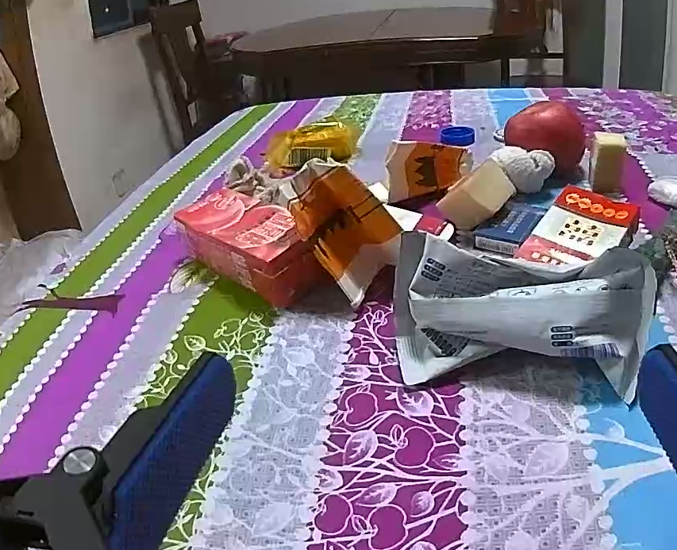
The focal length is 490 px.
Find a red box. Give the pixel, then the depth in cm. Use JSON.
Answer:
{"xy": [248, 242], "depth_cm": 31.6}

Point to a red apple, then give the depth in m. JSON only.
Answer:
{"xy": [546, 135], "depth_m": 0.390}

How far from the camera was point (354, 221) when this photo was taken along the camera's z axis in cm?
30.2

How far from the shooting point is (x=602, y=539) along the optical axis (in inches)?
5.92

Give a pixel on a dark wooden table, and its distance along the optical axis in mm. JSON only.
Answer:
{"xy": [379, 36], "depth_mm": 1335}

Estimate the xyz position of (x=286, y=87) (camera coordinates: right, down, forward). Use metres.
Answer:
(-0.187, -0.595, 1.491)

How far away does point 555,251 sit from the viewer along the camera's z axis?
0.271m

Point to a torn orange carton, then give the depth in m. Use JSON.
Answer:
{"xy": [348, 222], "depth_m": 0.305}

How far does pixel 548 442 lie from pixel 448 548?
0.226 feet

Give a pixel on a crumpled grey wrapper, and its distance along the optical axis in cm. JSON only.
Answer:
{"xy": [518, 313], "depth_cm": 21.8}

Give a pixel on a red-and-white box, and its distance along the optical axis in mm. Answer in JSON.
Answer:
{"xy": [586, 226], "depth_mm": 276}

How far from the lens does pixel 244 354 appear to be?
285 mm

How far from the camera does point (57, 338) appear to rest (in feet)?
1.056

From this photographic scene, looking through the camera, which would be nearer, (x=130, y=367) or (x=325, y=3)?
(x=130, y=367)

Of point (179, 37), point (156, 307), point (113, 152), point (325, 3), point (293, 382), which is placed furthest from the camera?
point (325, 3)

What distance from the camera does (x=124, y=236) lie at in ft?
1.475

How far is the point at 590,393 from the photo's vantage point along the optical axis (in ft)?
0.699

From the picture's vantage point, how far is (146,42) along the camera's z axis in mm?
1909

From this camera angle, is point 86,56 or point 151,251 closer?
point 151,251

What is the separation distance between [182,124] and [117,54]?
0.458 metres

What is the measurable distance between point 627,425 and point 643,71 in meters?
2.754

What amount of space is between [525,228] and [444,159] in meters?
0.111

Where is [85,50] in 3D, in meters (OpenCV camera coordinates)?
(-1.003, -0.788, 1.519)
